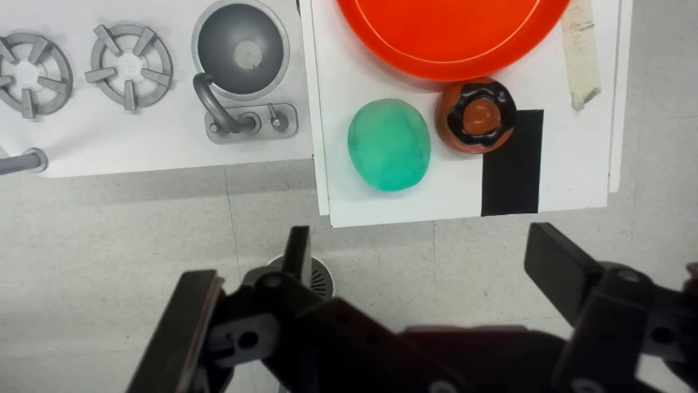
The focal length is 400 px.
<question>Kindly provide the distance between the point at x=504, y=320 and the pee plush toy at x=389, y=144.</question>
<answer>~1.19 meters.</answer>
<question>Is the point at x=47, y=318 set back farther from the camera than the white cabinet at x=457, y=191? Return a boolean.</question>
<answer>True</answer>
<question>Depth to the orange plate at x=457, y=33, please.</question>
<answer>~0.31 meters.</answer>
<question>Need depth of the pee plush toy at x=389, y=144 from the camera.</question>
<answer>~0.28 meters.</answer>
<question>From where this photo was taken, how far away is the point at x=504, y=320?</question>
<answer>~1.28 meters.</answer>
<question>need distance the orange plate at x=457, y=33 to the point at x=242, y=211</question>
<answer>~0.97 meters.</answer>
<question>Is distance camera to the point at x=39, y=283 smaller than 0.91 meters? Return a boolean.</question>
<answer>False</answer>
